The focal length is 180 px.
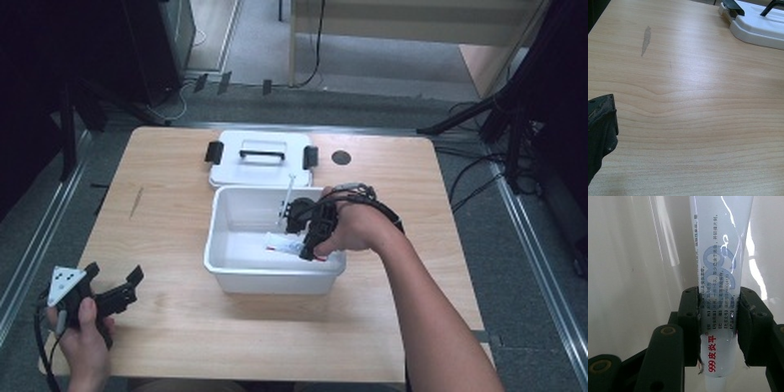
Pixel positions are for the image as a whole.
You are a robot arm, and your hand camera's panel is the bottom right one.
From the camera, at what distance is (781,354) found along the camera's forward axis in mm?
60

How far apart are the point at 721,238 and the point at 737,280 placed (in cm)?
2.1

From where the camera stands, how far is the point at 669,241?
0.183 metres

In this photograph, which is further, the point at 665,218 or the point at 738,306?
the point at 665,218

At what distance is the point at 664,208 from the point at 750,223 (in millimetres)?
85

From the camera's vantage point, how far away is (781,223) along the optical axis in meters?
0.166

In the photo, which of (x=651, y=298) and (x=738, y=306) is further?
(x=651, y=298)

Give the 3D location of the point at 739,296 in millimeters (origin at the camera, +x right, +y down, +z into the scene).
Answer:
(27, 1, 90)

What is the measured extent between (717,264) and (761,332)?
0.036m

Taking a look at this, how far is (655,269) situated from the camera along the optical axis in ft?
0.619

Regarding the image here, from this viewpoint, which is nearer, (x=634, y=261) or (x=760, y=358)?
(x=760, y=358)

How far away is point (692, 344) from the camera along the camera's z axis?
80 mm

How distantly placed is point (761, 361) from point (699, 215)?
0.233ft

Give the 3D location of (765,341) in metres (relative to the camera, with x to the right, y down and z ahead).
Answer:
(0.034, 0.020, 0.075)

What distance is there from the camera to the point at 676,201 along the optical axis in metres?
0.175

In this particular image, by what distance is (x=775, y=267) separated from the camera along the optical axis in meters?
0.174

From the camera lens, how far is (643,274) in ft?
0.622
